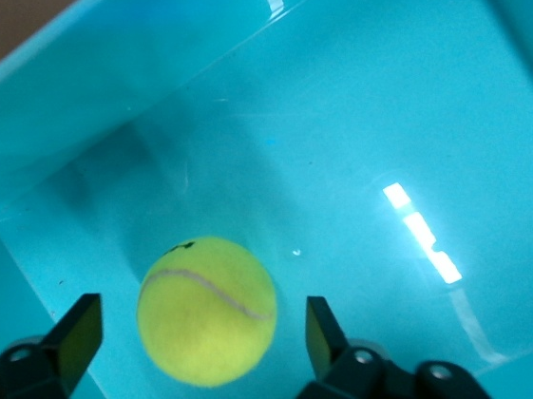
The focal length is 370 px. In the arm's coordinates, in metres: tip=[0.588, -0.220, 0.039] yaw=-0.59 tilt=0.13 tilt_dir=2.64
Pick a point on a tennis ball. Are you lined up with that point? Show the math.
Tennis ball: at (206, 301)
Spot straight below the gripper: (207, 306)
Gap right in the picture ≈ 0.002 m
Gap up in the picture ≈ 0.009 m
Picture right, in the arm's axes = (cos(yaw), sin(yaw)) = (cos(-0.59), sin(-0.59)) = (0.831, -0.556)
Picture up, in the arm's axes = (-sin(yaw), cos(yaw)) = (0.556, 0.831)
Move = gap right × picture right + gap up × picture up = 0.002 × (0.831, -0.556) + 0.009 × (0.556, 0.831) = (0.007, 0.006) m
Target = tip + move = (0.588, -0.220) + (0.007, 0.006) = (0.595, -0.214) m
Length of the move = √(0.007² + 0.006²) = 0.009 m
Lined up (within 0.02 m)? 0.009 < 0.02, so yes
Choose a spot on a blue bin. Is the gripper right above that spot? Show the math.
Blue bin: at (316, 104)
Spot straight below the gripper: (207, 306)
Gap right in the picture ≈ 0.049 m
Gap up in the picture ≈ 0.090 m
Picture right, in the arm's axes = (cos(yaw), sin(yaw)) = (cos(-0.59), sin(-0.59)) = (0.831, -0.556)
Picture up, in the arm's axes = (-sin(yaw), cos(yaw)) = (0.556, 0.831)
Move = gap right × picture right + gap up × picture up = 0.049 × (0.831, -0.556) + 0.090 × (0.556, 0.831) = (0.091, 0.048) m
Target = tip + move = (0.588, -0.220) + (0.091, 0.048) = (0.679, -0.172) m
Length of the move = √(0.091² + 0.048²) = 0.103 m
Lined up (within 0.02 m)? 0.103 ≥ 0.02, so no
